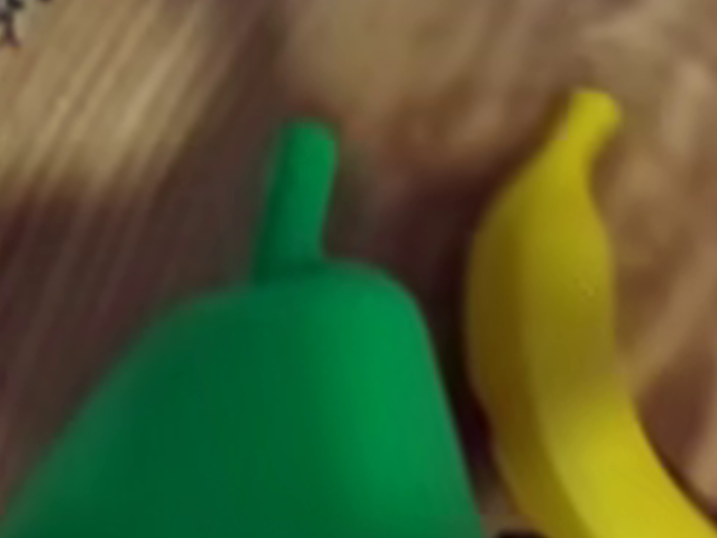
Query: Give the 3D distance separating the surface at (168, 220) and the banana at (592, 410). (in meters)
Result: 0.098 meters
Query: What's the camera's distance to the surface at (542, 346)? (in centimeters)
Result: 22.9 centimeters
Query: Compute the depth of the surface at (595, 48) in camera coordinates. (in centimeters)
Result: 25.3 centimeters
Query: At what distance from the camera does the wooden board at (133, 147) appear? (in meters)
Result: 0.237 meters
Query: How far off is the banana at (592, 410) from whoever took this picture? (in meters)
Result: 0.230 meters
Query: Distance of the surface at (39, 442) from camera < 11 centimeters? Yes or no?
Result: no
